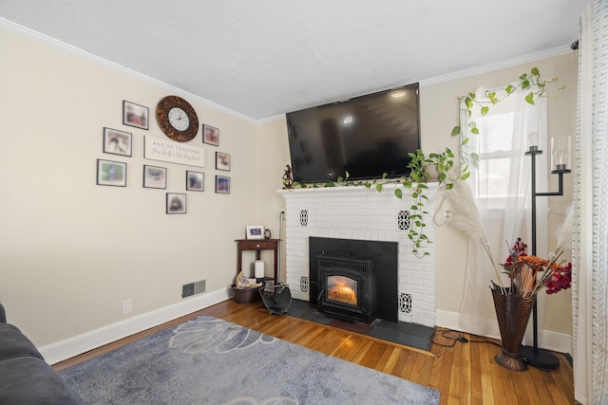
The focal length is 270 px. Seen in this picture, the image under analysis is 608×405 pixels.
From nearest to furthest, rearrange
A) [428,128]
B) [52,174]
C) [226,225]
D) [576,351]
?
[576,351] → [52,174] → [428,128] → [226,225]

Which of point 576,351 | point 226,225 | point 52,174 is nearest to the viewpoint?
point 576,351

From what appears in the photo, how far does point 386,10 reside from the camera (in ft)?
5.52

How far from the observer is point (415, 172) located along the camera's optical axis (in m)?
2.50

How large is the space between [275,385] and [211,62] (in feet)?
8.12

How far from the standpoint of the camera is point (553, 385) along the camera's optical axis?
1692 millimetres

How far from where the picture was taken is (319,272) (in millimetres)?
2822

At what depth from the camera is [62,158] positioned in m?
2.02

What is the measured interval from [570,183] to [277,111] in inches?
113

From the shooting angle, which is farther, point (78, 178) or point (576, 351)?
point (78, 178)

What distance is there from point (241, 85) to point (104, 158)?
1.39 metres

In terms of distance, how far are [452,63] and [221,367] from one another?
3013 millimetres

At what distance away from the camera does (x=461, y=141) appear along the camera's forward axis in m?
2.40

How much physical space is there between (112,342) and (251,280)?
1.44 m

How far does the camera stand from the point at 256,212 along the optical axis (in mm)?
3723

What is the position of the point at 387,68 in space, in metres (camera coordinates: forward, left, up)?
(2.37, -0.73, 1.18)

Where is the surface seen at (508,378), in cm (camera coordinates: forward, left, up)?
(176, -134, -116)

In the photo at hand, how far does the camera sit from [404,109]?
2.45 metres

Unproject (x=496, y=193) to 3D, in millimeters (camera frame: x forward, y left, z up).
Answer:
(2270, -1623, 80)

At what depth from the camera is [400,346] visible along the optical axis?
7.10 feet

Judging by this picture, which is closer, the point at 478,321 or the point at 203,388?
the point at 203,388

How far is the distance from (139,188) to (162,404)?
1733 mm

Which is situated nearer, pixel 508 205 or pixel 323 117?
pixel 508 205
